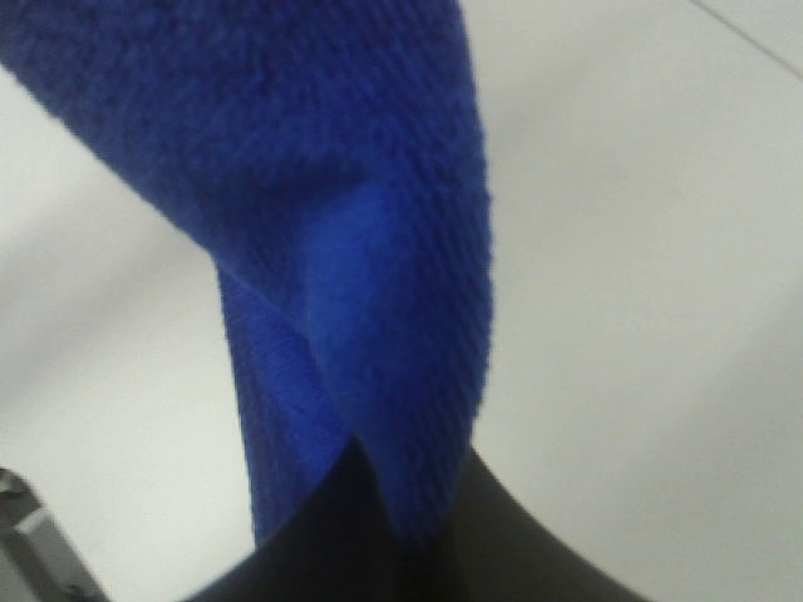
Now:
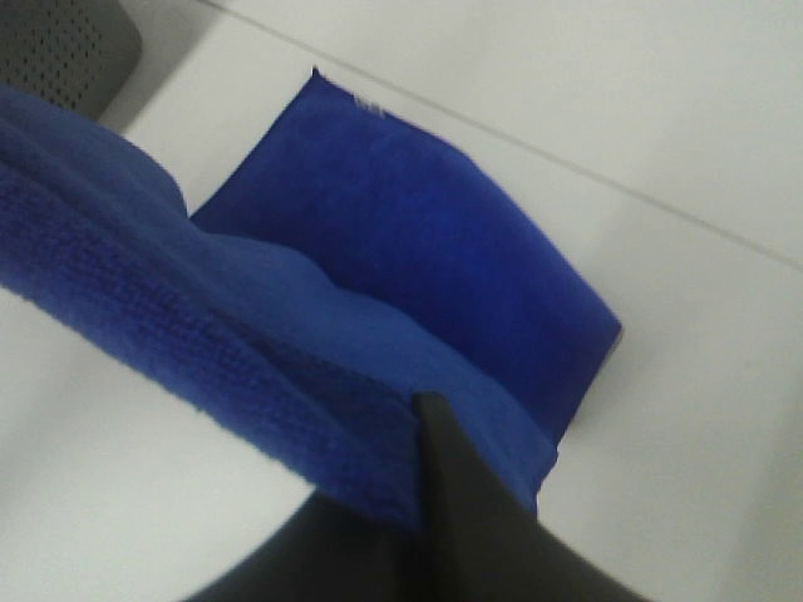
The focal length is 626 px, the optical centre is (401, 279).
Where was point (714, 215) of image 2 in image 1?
out of view
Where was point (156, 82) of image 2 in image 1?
out of view
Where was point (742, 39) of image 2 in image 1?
out of view
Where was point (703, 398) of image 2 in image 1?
out of view
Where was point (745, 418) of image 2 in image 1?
out of view
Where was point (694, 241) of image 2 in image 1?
out of view
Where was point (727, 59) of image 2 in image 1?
out of view
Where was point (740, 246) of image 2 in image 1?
out of view
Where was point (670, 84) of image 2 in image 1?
out of view
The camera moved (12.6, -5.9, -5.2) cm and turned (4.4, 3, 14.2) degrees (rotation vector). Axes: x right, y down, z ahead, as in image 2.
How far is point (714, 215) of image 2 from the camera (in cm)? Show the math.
Match in image 1: out of view, so can't triangulate
Depth ≈ 47.8 cm
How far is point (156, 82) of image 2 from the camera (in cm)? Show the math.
Match in image 1: out of view, so can't triangulate
Depth ≈ 57.3 cm
